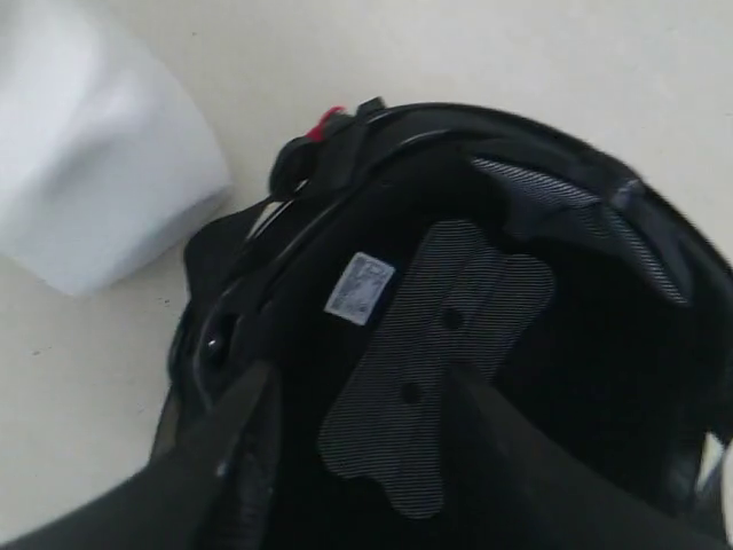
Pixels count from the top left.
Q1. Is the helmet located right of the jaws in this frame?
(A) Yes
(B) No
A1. (A) Yes

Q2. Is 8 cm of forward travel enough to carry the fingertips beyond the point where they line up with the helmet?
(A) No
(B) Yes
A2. (A) No

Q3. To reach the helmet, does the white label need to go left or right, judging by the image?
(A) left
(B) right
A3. (B) right

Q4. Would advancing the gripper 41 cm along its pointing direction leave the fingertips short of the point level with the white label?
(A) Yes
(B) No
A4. (B) No

